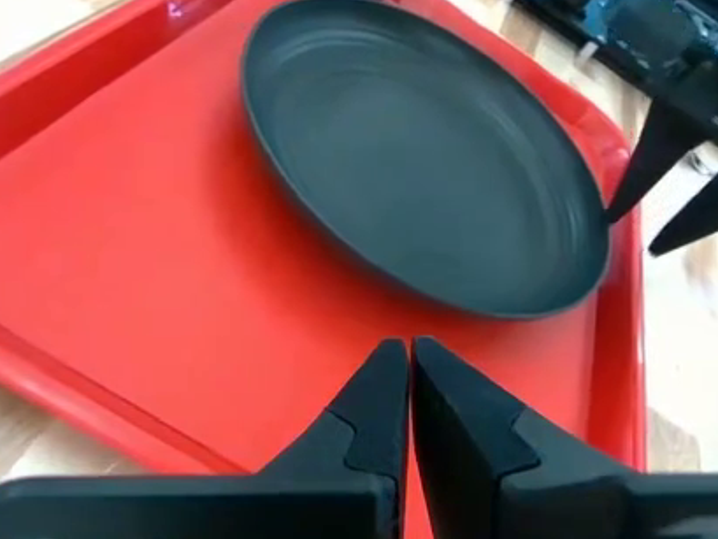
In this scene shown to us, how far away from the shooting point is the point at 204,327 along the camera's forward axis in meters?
0.235

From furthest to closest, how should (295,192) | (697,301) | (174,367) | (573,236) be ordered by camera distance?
(697,301), (573,236), (295,192), (174,367)

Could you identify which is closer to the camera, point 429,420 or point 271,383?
point 429,420

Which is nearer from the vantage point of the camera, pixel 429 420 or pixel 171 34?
pixel 429 420

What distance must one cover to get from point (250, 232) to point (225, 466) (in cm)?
11.3

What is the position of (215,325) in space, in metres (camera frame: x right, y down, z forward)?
(-0.060, 0.023, 0.237)

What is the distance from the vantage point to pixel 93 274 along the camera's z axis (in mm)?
224

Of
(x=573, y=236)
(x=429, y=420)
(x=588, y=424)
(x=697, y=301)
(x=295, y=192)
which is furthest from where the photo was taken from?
(x=697, y=301)

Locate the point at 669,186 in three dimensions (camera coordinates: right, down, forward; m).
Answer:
(0.287, -0.076, 0.524)

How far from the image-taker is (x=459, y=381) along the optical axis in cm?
8.4

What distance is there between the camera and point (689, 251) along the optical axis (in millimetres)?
470

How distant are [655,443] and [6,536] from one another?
0.353 m

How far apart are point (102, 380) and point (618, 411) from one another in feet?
0.842

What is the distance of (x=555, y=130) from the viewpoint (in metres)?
0.402

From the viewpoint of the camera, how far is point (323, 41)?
360 mm

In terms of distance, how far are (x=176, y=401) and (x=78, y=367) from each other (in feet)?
0.120

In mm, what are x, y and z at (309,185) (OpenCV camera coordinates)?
(-26, -44, 299)

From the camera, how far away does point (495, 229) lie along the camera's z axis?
1.148ft

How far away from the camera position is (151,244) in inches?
9.60

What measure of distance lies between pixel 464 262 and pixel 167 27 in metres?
0.213

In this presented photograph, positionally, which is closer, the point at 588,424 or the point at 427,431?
the point at 427,431

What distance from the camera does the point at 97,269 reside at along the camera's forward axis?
0.226m

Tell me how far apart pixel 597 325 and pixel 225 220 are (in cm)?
23.8
